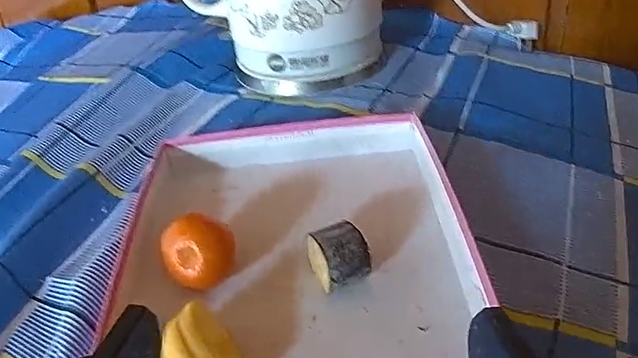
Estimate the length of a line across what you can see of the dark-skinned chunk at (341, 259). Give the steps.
Physical size ≈ 3.1 cm
Opposite edges: (326, 226), (351, 281)
Size in the image = √((351 − 326)² + (281 − 226)²) = 60 px
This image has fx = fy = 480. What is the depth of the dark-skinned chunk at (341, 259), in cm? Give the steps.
Depth = focal length × physical size / size in the image = 480 × 3.1 / 60 = 24.8 cm
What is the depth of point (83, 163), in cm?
35.3
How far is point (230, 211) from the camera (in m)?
0.315
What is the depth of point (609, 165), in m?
0.324
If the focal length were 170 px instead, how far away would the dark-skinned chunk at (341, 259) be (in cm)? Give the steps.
Depth = focal length × physical size / size in the image = 170 × 3.1 / 60 = 8.8 cm
